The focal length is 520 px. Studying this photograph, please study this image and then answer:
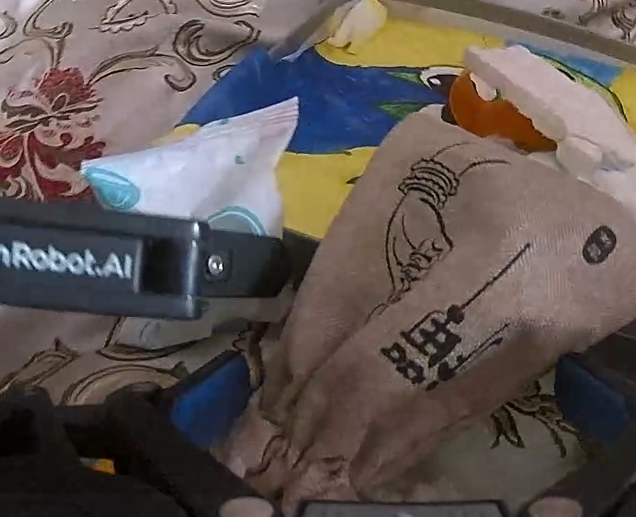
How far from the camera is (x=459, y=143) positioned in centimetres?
16.8

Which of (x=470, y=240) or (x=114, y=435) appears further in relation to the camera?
(x=470, y=240)

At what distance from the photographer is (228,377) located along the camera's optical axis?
12.4 centimetres

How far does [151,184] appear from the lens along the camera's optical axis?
0.166 metres

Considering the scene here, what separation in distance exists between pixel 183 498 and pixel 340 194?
0.702 ft

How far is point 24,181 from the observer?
0.807 ft

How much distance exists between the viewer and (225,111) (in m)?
0.256

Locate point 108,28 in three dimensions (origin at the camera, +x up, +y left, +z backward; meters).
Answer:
(0.160, 0.157, -0.334)

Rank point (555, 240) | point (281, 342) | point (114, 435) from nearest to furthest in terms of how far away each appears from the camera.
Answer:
point (114, 435)
point (555, 240)
point (281, 342)

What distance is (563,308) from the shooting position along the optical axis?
0.417 ft

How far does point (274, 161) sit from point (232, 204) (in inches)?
0.83

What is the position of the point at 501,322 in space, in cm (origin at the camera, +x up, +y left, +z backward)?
(-1.6, -4.6, -12.7)

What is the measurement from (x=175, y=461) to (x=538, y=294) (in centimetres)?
9.8

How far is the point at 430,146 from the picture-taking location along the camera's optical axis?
0.171 metres

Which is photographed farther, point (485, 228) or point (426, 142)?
point (426, 142)

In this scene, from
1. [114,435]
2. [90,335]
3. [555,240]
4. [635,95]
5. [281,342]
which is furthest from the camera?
[635,95]

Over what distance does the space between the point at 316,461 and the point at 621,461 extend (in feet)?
0.287

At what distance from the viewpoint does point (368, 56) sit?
13.69 inches

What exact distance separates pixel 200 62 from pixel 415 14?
0.540 feet

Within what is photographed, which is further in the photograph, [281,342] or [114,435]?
[281,342]

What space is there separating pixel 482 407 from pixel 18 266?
4.69 inches

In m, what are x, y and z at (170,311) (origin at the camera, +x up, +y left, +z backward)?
(-0.012, 0.033, -0.113)

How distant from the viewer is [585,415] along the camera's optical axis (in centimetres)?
10.3
